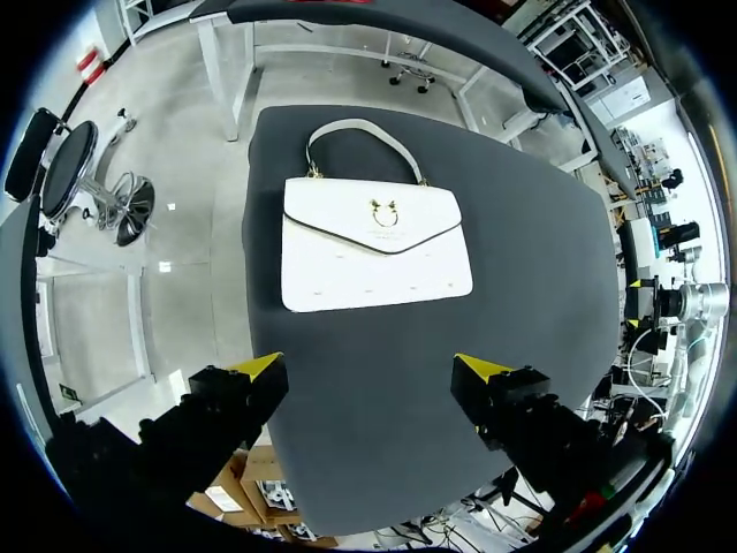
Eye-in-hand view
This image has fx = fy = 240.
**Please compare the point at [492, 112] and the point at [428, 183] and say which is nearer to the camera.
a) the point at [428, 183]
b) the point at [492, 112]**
a) the point at [428, 183]

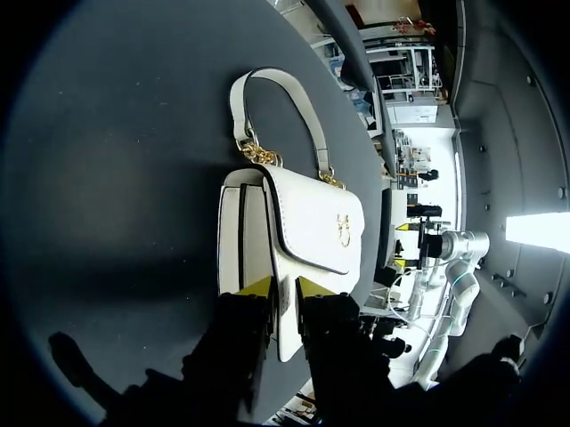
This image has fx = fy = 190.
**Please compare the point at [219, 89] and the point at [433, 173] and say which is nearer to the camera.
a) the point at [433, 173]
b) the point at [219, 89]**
b) the point at [219, 89]

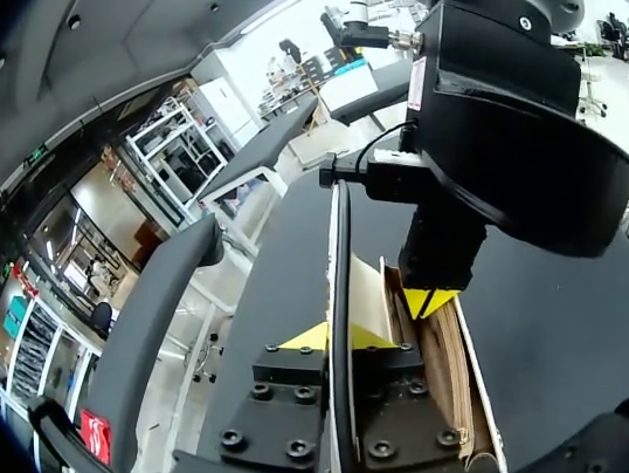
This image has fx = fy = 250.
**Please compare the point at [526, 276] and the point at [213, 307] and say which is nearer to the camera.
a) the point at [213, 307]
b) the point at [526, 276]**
b) the point at [526, 276]

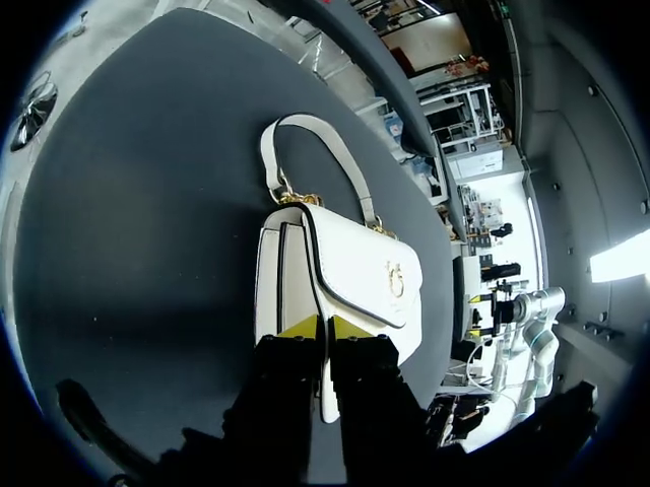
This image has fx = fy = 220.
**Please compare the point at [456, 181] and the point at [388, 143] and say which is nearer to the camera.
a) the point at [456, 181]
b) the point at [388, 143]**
b) the point at [388, 143]

